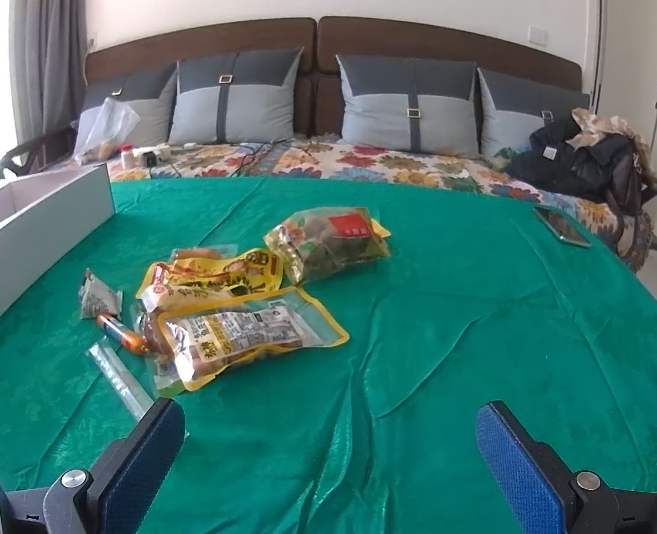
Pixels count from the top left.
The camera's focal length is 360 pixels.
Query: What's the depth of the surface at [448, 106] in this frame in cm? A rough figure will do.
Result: 130
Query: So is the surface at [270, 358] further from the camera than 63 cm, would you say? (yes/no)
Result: no
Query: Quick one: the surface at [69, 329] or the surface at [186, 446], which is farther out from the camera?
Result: surface at [69, 329]
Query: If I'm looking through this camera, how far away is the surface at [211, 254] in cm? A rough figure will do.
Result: 42
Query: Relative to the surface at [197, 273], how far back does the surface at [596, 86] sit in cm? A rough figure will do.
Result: 93
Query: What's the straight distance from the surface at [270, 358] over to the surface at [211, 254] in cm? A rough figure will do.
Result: 18
